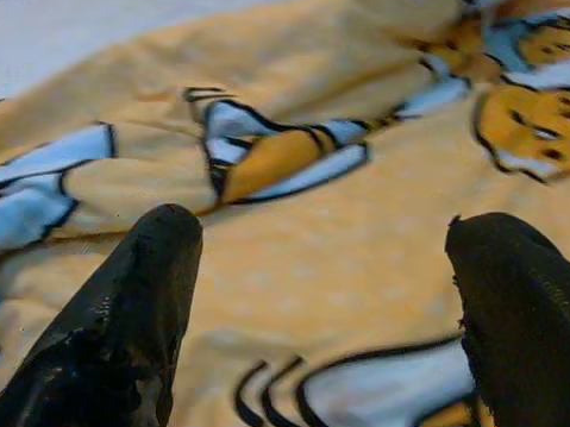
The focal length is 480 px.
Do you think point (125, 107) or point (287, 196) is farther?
point (125, 107)

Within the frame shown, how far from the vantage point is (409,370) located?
0.217 m

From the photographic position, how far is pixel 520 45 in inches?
19.36

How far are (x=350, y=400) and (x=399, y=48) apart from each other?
0.971ft

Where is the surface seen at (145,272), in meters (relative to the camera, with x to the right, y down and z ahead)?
(-0.022, 0.009, 0.075)

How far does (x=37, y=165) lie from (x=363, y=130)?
24.0 centimetres

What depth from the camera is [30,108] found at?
41.7 cm

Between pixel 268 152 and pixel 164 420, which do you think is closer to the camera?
pixel 164 420

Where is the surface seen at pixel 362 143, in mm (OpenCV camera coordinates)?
(58, -53, 363)

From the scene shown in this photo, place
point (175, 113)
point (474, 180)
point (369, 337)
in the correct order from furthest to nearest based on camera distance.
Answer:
1. point (175, 113)
2. point (474, 180)
3. point (369, 337)

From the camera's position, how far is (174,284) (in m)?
0.086

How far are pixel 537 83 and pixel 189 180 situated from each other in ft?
0.960

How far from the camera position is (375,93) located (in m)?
0.392

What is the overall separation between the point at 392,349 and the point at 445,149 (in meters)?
0.176

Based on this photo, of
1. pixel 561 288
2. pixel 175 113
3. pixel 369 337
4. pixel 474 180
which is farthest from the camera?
pixel 175 113

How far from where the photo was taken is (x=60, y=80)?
422 millimetres

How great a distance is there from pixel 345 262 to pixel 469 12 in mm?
284

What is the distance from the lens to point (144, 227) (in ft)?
0.289

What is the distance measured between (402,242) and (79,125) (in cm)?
29.0

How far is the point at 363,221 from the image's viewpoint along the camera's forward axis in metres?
0.302

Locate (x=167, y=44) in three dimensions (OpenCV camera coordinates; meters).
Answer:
(-0.102, -0.145, 0.411)

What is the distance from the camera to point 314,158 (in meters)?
0.361

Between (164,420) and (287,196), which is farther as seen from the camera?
(287,196)
